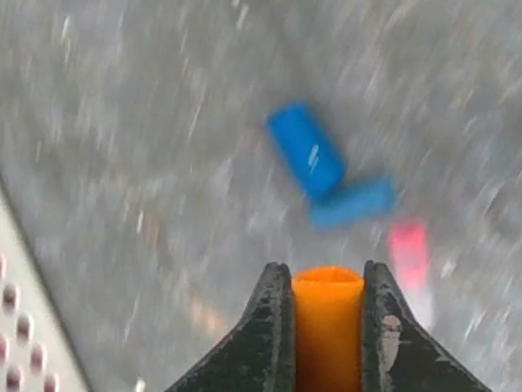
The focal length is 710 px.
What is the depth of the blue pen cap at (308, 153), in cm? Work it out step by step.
Actual size: about 3.4 cm
Edges: (281, 107), (331, 191)
Size in pixels = sqrt((331 - 281)^2 + (191 - 107)^2) = 98 px
Distance from the camera = focal length * actual size / size in pixels = 710 * 3.4 / 98 = 24.6 cm
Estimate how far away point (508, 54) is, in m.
0.22
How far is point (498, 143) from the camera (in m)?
0.23
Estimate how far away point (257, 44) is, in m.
0.24
